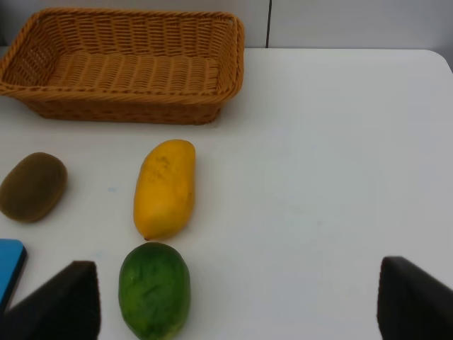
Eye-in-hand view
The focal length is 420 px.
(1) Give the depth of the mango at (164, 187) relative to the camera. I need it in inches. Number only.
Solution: 16.0
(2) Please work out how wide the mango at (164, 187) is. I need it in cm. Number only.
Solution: 5.8
